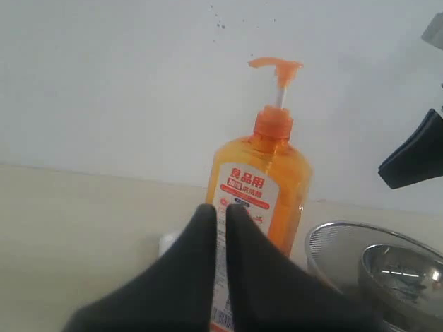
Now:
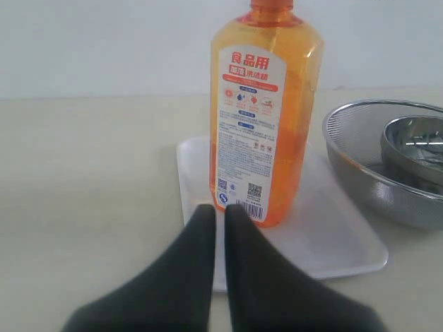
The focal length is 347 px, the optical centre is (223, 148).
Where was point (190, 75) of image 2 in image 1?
[185, 169]
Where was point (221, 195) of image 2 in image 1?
hidden
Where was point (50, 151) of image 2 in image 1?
[35, 225]
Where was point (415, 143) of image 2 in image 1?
[390, 272]
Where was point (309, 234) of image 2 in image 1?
out of view
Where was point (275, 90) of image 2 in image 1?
[267, 207]
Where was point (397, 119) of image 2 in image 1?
[375, 245]
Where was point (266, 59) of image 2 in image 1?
[262, 180]
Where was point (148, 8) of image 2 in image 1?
[158, 105]
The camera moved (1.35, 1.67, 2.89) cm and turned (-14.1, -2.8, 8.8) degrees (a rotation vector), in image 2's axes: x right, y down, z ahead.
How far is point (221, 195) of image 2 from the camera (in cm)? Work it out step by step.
In image 1: hidden, so can't triangulate
Estimated depth ≈ 38.8 cm
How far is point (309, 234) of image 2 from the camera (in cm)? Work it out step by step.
In image 1: out of view, so can't triangulate
Estimated depth ≈ 37.7 cm
